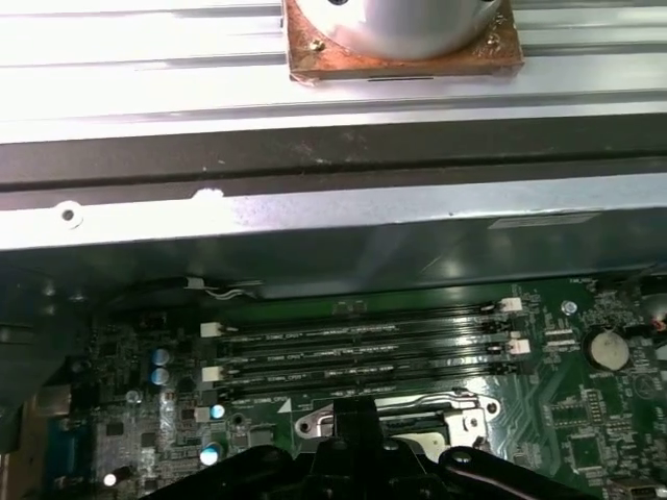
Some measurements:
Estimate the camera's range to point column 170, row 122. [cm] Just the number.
25.6
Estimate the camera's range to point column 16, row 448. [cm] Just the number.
16.4
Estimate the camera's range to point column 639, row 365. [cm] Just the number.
21.8
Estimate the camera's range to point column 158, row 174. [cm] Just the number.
6.9
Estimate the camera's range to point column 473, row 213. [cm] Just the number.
7.2
